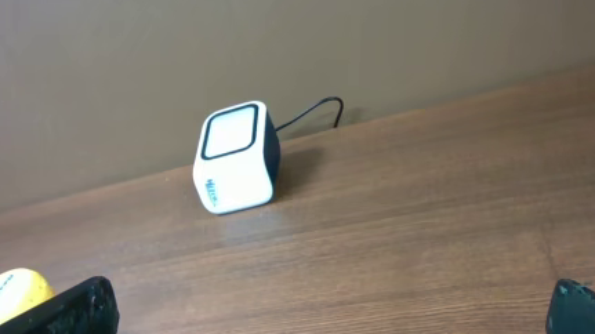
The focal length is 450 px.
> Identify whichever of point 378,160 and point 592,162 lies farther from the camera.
Point 378,160 is the farther one.
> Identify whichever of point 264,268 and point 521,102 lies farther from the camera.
Point 521,102 is the farther one.
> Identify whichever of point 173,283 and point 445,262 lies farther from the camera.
Point 173,283 is the farther one.
